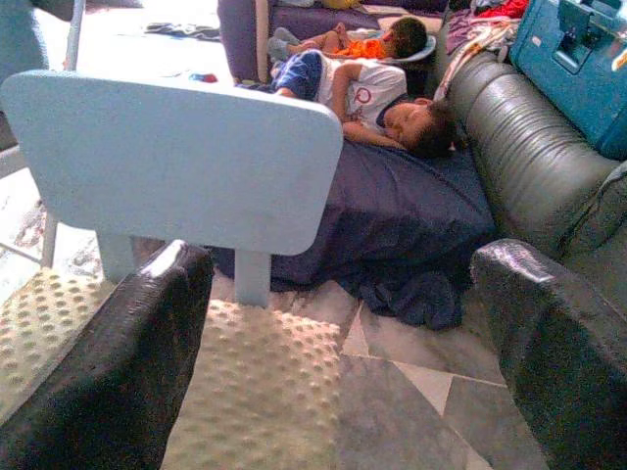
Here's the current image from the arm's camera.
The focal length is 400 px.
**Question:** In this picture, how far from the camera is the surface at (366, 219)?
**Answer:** 93.9 centimeters.

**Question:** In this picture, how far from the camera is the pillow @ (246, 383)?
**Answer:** 42.2 centimeters.

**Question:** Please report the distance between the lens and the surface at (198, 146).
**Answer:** 43.3 centimeters.

